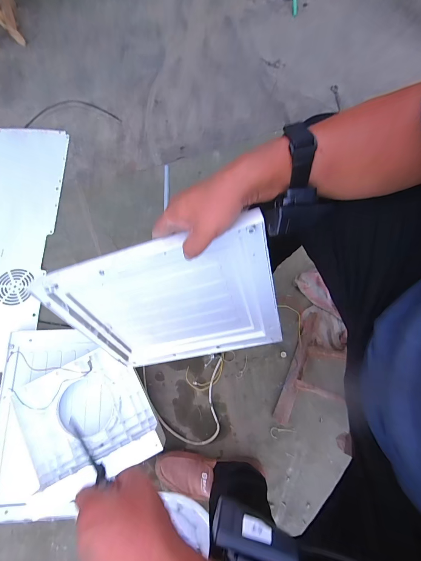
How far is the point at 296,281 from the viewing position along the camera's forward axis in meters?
0.815

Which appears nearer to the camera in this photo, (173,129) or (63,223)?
(63,223)

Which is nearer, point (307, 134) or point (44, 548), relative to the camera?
point (307, 134)

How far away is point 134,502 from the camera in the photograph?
22.5 centimetres

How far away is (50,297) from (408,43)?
1691 millimetres

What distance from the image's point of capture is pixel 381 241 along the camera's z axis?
39.6 cm

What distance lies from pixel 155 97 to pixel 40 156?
0.484 metres

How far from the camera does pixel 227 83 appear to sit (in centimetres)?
108.4

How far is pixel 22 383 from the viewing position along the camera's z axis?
1.781 feet

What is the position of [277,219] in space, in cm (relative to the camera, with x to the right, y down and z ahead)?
(7.1, -6.4, 30.1)

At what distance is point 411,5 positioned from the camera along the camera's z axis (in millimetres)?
1261

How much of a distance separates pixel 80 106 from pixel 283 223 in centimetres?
105.0

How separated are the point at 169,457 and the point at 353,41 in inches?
66.75

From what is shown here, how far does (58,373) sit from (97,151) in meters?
0.747

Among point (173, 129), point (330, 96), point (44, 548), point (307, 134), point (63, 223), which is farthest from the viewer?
point (330, 96)

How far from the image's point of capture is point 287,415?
654 mm

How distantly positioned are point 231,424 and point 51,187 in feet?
3.036

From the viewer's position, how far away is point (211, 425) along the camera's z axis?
0.636 meters

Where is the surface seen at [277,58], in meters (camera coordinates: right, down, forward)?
(0.256, -0.893, 1.155)

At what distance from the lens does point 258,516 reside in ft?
0.709

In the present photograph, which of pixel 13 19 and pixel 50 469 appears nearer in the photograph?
pixel 50 469

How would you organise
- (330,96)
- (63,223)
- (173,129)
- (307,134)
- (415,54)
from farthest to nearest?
(415,54) → (330,96) → (173,129) → (63,223) → (307,134)

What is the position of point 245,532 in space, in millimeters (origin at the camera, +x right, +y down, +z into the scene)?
(29, 221, 206)
